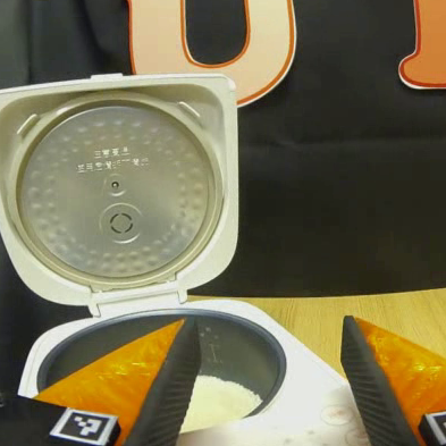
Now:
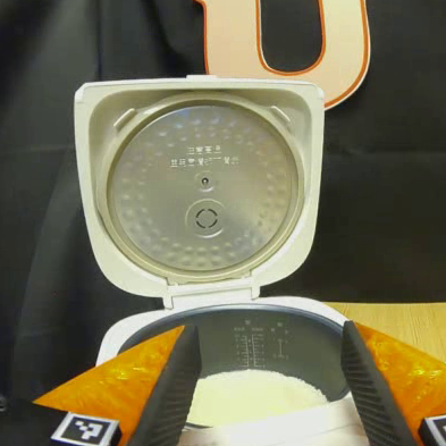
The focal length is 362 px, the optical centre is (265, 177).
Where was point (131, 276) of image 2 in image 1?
[53, 285]
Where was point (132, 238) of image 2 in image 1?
[49, 247]
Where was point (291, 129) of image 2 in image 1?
[203, 126]
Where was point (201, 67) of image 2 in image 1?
[127, 65]
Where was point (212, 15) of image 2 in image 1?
[137, 10]
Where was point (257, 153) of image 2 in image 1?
[167, 153]
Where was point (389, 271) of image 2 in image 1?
[332, 265]
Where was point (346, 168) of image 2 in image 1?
[276, 161]
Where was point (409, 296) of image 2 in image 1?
[356, 289]
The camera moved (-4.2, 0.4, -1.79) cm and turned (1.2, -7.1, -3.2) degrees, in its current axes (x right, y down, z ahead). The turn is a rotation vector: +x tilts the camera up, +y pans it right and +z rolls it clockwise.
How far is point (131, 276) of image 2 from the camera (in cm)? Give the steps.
In image 1: (53, 285)
Lens distortion: too large to triangulate
Depth ~ 35.3 cm
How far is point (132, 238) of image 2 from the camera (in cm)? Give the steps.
In image 1: (49, 247)
Lens distortion: too large to triangulate
Depth ~ 35.0 cm
